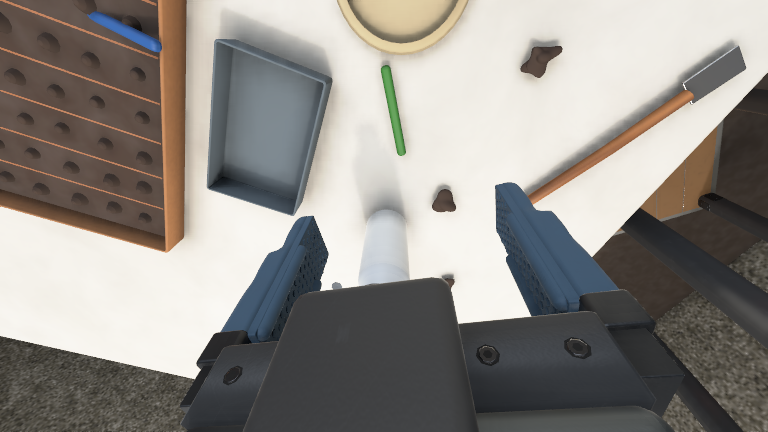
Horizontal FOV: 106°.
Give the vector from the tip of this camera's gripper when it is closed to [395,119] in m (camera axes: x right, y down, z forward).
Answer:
(0.004, -0.134, 0.236)

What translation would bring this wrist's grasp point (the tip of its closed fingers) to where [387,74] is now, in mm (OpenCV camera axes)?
(-7, -182, 208)

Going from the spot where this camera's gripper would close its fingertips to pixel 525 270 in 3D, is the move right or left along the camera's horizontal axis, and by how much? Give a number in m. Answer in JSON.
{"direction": "right", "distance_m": 0.045}

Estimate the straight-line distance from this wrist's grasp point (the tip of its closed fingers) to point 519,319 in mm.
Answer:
95

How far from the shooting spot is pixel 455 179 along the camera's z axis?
0.45 metres

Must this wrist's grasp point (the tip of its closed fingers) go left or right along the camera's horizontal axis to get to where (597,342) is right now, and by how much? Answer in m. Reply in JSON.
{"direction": "right", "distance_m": 0.033}

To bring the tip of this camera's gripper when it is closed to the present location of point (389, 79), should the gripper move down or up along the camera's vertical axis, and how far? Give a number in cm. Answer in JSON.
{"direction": "up", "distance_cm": 17.7}

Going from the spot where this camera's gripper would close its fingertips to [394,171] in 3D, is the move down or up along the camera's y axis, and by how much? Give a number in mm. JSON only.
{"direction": "up", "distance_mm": 72}

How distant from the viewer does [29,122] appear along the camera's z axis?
39.5cm

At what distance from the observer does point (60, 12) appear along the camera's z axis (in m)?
0.33

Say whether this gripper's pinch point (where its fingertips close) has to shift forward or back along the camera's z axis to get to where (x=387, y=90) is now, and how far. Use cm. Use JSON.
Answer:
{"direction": "forward", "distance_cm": 21.8}

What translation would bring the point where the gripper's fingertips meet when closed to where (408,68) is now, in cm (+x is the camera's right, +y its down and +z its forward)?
(2.0, -19.3, 21.5)

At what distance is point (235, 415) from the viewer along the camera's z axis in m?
0.06

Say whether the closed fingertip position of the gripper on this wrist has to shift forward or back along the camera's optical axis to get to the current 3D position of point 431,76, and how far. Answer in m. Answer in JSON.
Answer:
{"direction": "forward", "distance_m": 0.219}

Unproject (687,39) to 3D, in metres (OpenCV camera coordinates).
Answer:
(0.362, -0.211, 0.347)

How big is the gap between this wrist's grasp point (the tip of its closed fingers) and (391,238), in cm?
25.0

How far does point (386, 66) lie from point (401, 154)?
115mm

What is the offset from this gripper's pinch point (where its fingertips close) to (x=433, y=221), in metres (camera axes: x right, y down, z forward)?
(0.072, 0.006, 0.331)
